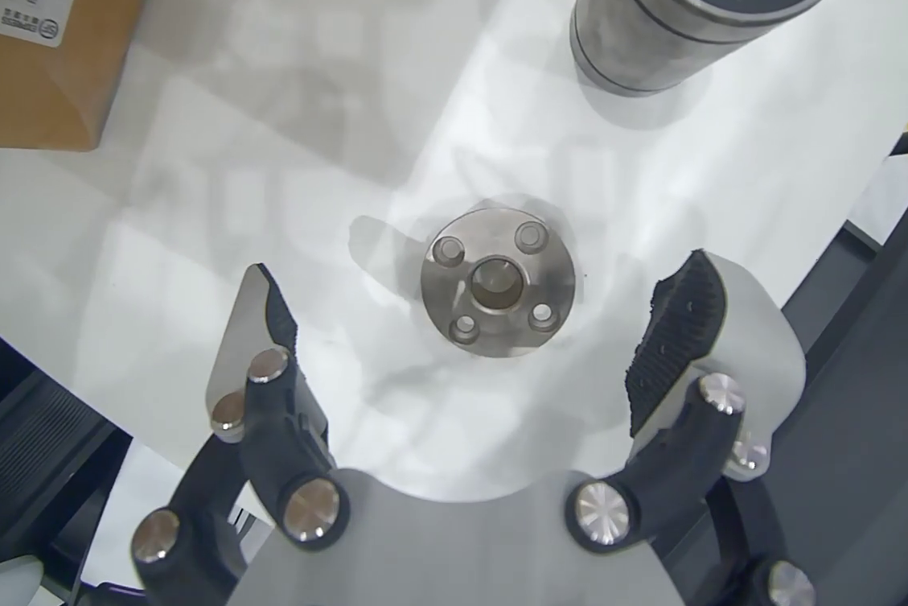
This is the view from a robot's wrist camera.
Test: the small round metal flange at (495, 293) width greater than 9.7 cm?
No
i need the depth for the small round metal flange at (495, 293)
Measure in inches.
5.6
